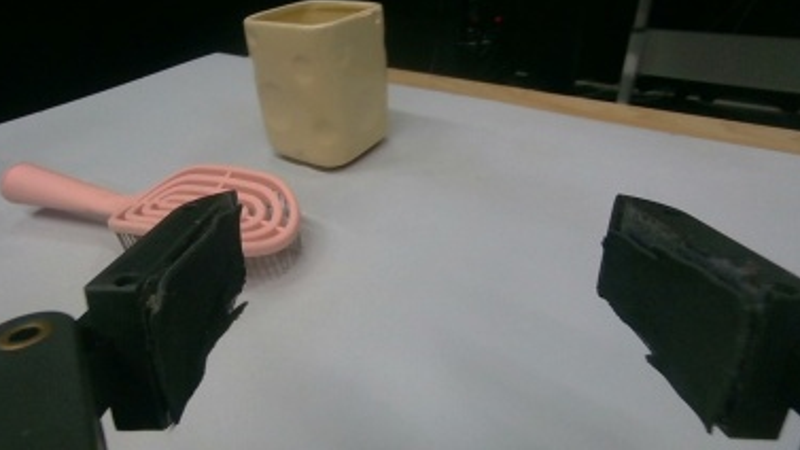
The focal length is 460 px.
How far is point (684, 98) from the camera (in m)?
1.742
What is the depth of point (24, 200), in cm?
31.2
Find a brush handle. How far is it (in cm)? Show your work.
Location: (39, 187)
Endpoints: (62, 209), (68, 176)
Size in the image = √((68 − 62)² + (209 − 176)²) = 34 px
Real size ≈ 2.3 cm
Depth = focal length × real size ÷ size in the image = 460 × 2.3 ÷ 34 = 31.1 cm
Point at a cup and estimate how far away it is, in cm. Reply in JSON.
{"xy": [315, 39], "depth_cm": 30.0}
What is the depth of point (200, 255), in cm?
7.7
